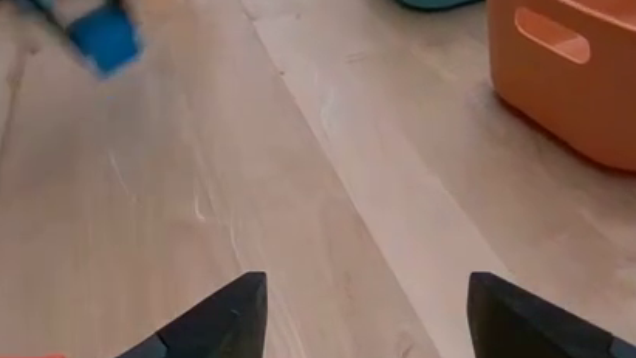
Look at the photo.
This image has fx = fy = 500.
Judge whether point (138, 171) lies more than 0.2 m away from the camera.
yep

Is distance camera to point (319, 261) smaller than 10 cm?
nope

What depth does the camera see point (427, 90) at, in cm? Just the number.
32.0

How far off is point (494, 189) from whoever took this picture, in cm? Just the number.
24.9

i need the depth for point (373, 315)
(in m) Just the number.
0.204

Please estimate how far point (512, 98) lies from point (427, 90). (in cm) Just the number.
5.5

